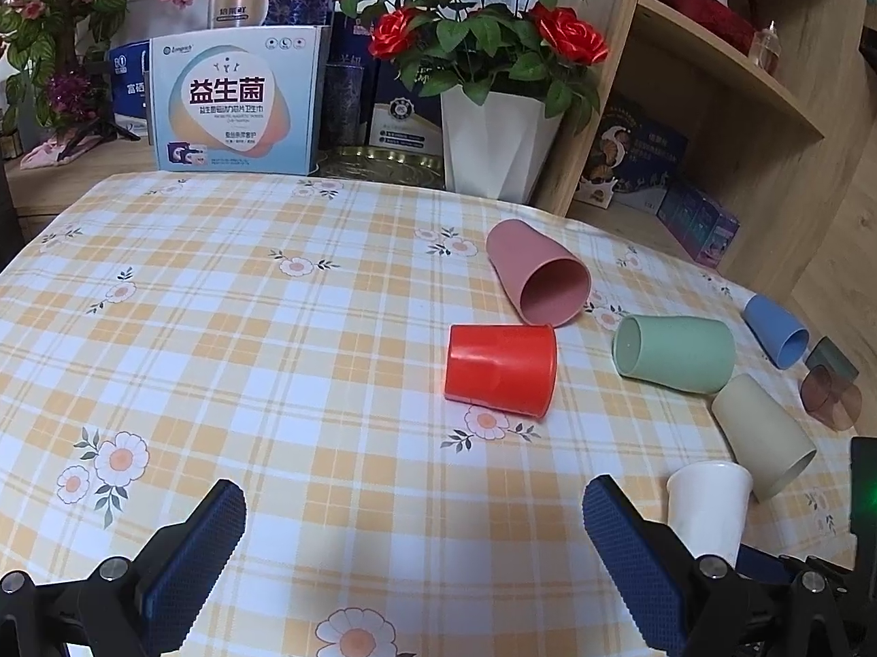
**If the white cup at pixel [707, 492] is tapped gently on its right side as the camera sees it, so it shifts a bit, are the red cup at pixel [499, 366] and the white cup at pixel [707, 492] closer together or further apart afterwards?**
closer together

**Which image half, left or right, should the arm drop a lid in so it shares a side with the white cup at pixel [707, 492]?**
right

**If you cropped rows off the top of the photo one at a time, which of the red cup at pixel [499, 366] or the white cup at pixel [707, 492] would disappear first?**
the red cup

**If I tell someone to run a cable straight from the camera to one object, which needs more cable, the white cup at pixel [707, 492] or the green cup at pixel [688, 354]?**
the green cup

**If a strip of tape covers one side edge of the picture far enough to hide the green cup at pixel [688, 354] but not the pink cup at pixel [541, 290], which edge is it on: left or right?**
right

**Which way should the wrist camera pan, left or right, to bring the green cup at pixel [688, 354] to the middle of the image?**
right

